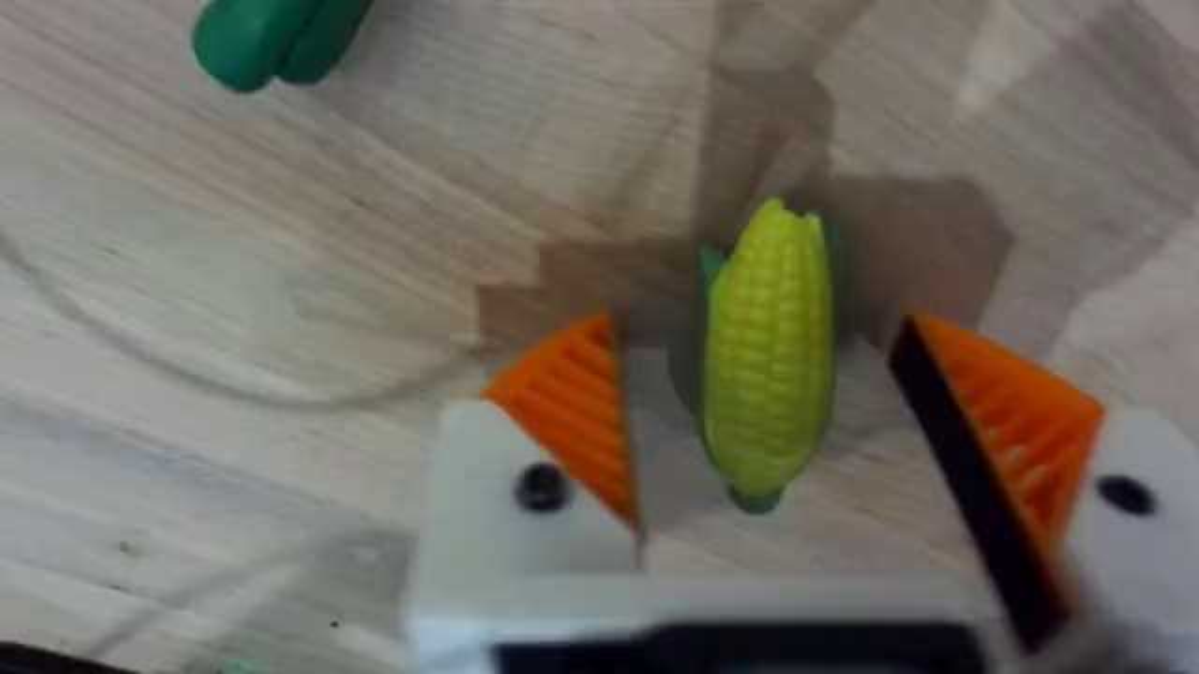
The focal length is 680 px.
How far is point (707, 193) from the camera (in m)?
0.183
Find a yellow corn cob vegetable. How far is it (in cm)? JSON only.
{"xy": [769, 349], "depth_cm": 17.2}
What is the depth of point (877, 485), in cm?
23.1
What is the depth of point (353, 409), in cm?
21.4
